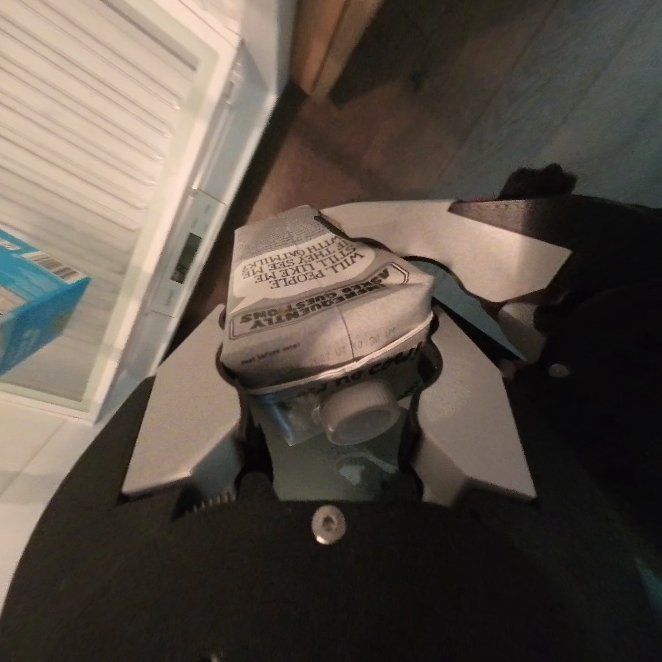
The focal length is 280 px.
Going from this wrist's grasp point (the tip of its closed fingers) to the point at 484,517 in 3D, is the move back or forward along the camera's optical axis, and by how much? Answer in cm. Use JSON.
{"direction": "back", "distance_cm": 9.8}

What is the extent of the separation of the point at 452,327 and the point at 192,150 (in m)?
0.333

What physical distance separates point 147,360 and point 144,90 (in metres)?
0.402

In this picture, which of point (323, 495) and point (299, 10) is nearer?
point (299, 10)

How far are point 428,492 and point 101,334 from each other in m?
0.532

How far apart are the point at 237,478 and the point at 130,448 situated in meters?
0.026

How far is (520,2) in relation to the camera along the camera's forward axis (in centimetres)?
48.9

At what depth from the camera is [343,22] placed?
0.231m

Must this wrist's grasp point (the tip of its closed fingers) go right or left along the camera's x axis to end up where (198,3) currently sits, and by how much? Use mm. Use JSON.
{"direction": "left", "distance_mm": 119}

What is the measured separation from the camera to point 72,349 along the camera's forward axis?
40.7 centimetres

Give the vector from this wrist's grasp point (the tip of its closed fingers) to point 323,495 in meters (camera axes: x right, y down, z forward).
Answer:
(-0.025, 0.606, 0.844)

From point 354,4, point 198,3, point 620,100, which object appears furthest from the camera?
point 620,100

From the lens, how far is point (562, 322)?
0.095m

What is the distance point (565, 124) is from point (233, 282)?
0.837 meters

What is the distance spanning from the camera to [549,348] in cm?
10.0

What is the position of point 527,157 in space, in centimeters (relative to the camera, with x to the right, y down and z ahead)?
(43.1, -38.2, 61.0)

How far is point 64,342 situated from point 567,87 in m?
1.016

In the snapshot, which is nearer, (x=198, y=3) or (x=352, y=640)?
(x=352, y=640)

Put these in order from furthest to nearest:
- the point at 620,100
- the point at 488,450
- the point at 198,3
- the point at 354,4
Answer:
the point at 620,100
the point at 198,3
the point at 354,4
the point at 488,450

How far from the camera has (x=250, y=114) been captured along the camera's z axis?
372 millimetres

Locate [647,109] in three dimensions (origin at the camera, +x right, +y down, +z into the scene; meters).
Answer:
(0.690, -0.483, 0.607)

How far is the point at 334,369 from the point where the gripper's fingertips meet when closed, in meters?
0.065

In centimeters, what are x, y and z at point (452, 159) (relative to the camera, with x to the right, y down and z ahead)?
(25.8, -36.3, 58.9)

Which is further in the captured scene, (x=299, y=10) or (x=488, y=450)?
(x=299, y=10)

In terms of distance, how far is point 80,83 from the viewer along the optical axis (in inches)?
13.35

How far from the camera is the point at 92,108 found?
0.352m

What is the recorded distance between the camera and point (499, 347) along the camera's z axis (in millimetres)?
243
